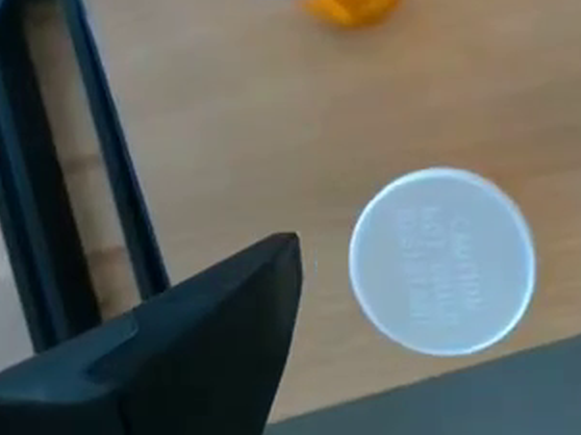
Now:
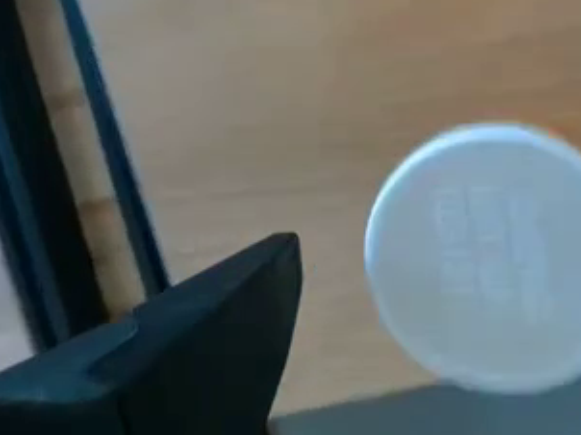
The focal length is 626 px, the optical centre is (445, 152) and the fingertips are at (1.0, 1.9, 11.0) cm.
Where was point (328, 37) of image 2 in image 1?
[311, 108]
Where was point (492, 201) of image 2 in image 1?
[437, 220]
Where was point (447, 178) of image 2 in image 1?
[406, 202]
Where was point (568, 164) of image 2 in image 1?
[491, 196]
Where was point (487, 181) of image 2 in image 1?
[434, 205]
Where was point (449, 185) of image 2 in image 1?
[407, 207]
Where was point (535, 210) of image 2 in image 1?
[468, 229]
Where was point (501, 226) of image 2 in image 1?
[443, 239]
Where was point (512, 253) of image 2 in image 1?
[453, 254]
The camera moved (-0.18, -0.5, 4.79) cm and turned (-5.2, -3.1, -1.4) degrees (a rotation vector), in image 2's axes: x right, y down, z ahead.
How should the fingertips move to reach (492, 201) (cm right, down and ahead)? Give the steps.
Same point in image 1: (437, 220)
Lens distortion: small
Corrected for the turn = (437, 220) rotated by (5.2, 3.1, 1.4) degrees = (470, 163)
Shift in y = 163 − 201 = -38 px
Pixels from centre = 163 − 152 = 11 px
Depth = (focal length × move down − pixels from centre × move ahead) / shift = (626 × (-0.5) − 11 × 4.79) / (-38) = (-313 − 52.69) / (-38) = -365.69 / (-38) = 9.6 cm
Right of the camera = (x − centre x) × depth / focal length = (492 − 445) × 9.6 / 626 = 0.7 cm
Down from the camera = (y − centre y) × depth / focal length = (201 − 152) × 9.6 / 626 = 0.8 cm
Offset = (right, down, depth) − fingertips = (0.7, 0.8, 9.6) − (1.0, 1.9, 11.0) = (-0.3, -1.1, -1.4) cm
Is that point where the fingertips would close? maybe
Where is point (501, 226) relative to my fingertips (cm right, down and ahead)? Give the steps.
Same point in image 1: (443, 239)
Lens distortion: small
Corrected for the turn = (443, 239) rotated by (5.2, 3.1, 1.4) degrees = (475, 182)
Shift in y = 182 − 226 = -44 px
Pixels from centre = 182 − 152 = 30 px
Depth = (focal length × move down − pixels from centre × move ahead) / shift = (626 × (-0.5) − 30 × 4.79) / (-44) = (-313 − 143.7) / (-44) = -456.7 / (-44) = 10.4 cm
Right of the camera = (x − centre x) × depth / focal length = (501 − 445) × 10.4 / 626 = 0.9 cm
Down from the camera = (y − centre y) × depth / focal length = (226 − 152) × 10.4 / 626 = 1.2 cm
Offset = (right, down, depth) − fingertips = (0.9, 1.2, 10.4) − (1.0, 1.9, 11.0) = (-0.1, -0.7, -0.6) cm
Is that point where the fingertips would close? yes
